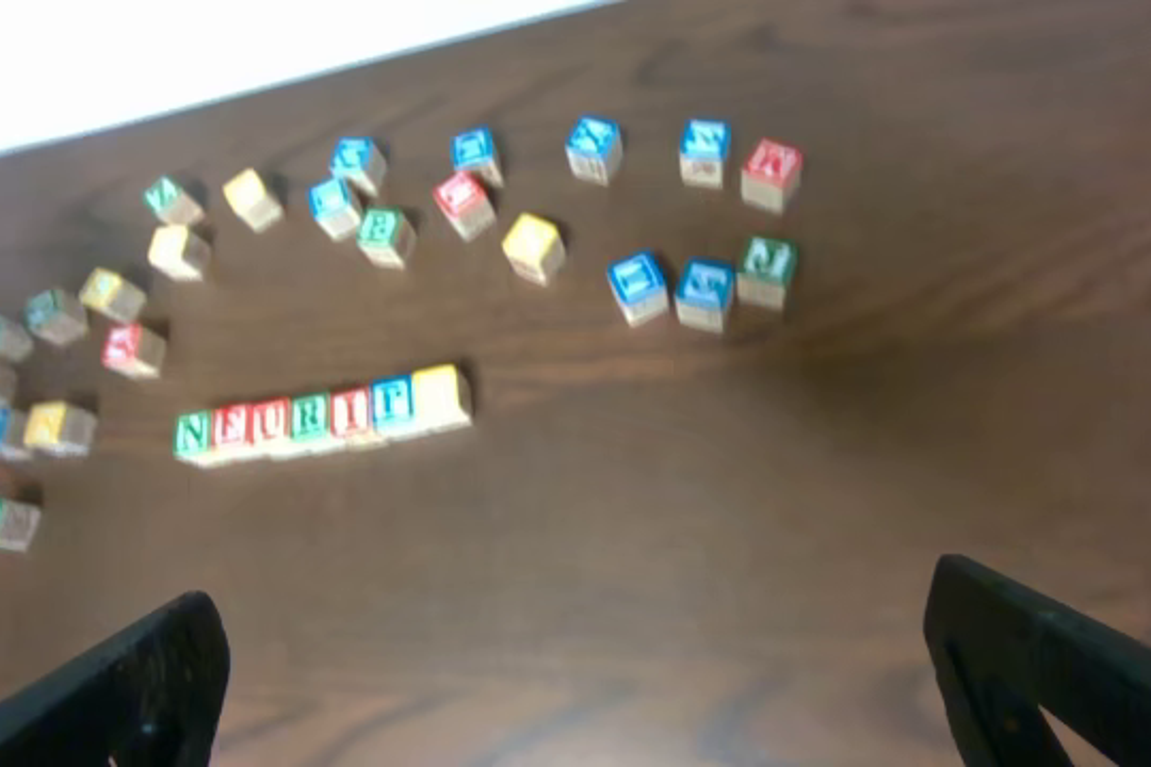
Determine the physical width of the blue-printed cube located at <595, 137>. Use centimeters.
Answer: About 4.0 centimeters across.
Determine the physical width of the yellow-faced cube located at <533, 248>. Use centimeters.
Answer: About 4.2 centimeters across.
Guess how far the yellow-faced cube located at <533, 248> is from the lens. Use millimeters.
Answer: It's roughly 473 millimeters from the lens.
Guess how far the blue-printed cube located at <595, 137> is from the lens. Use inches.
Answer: That's 19.5 inches.
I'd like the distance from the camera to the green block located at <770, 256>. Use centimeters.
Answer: Maybe 43.1 centimeters.
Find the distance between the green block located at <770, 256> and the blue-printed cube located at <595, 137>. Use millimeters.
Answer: Somewhere around 156 millimeters.
